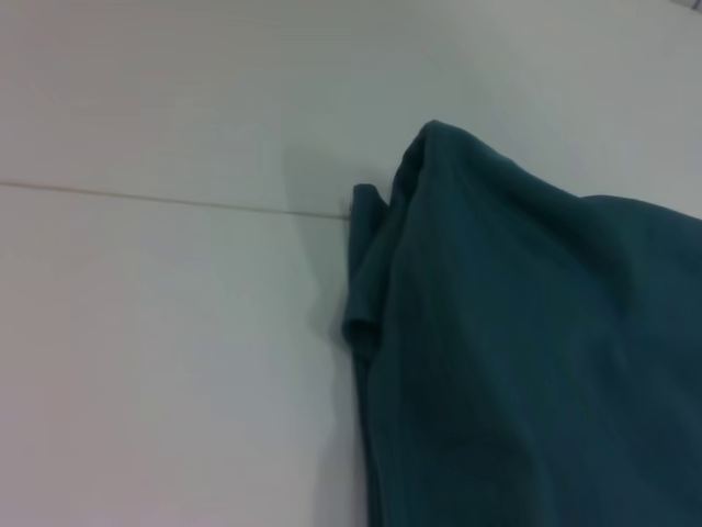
Can you tell me which is farther away, the spot at (55, 328) or the spot at (589, 299)?
Answer: the spot at (589, 299)
Let me know the depth of the spot at (315, 254). Roughly is fine.
Answer: 321 mm
The spot at (555, 358) and the spot at (121, 416): which is further from the camera?
Answer: the spot at (555, 358)
How far off is the spot at (78, 114) from whoever took this picture? Roughly is fine.
Answer: 337 mm
Checking: how far is the spot at (18, 161) from my camera right now? Roughly is fine.
Answer: 299 mm
Judging from the image, how far is the spot at (589, 299) from the spot at (78, 114)? Roughly is fine.
Answer: 280 mm
